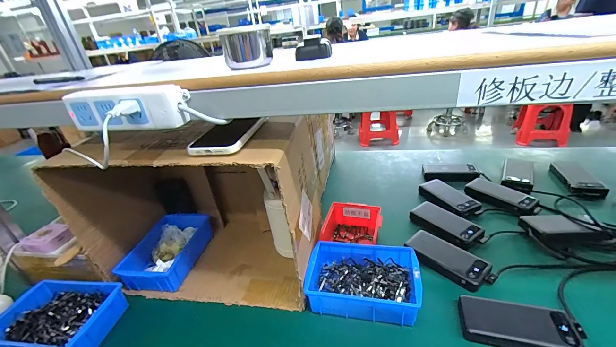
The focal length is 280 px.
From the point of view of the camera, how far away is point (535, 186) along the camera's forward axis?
0.796 meters

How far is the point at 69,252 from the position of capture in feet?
1.886

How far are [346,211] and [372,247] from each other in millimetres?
145

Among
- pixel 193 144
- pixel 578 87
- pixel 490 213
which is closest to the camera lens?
pixel 578 87

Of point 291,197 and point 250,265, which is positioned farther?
point 250,265

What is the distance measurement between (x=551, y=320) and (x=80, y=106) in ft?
2.509

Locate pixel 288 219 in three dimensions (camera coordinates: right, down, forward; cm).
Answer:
(-2.9, 6.9, 41.9)

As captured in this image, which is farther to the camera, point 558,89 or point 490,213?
point 490,213

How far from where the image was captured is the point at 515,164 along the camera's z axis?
0.905 metres

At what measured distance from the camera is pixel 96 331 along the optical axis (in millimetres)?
515

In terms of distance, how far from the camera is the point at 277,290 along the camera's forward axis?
22.73 inches

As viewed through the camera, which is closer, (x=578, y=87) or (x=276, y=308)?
(x=578, y=87)

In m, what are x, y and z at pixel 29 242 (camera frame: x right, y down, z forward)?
(-0.629, 0.157, 0.631)

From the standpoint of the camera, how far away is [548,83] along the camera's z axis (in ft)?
0.929

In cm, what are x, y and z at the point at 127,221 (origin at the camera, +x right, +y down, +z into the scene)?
(-42.1, 11.2, 65.0)

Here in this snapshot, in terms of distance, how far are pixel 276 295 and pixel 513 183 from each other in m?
0.735

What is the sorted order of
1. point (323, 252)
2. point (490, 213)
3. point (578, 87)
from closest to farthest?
point (578, 87), point (323, 252), point (490, 213)

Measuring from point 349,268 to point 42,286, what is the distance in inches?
25.55

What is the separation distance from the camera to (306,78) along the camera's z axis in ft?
1.083

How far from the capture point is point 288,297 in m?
0.558

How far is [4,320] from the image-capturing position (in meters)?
0.536

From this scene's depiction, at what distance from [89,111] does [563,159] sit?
1250 millimetres

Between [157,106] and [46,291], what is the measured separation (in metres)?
0.544
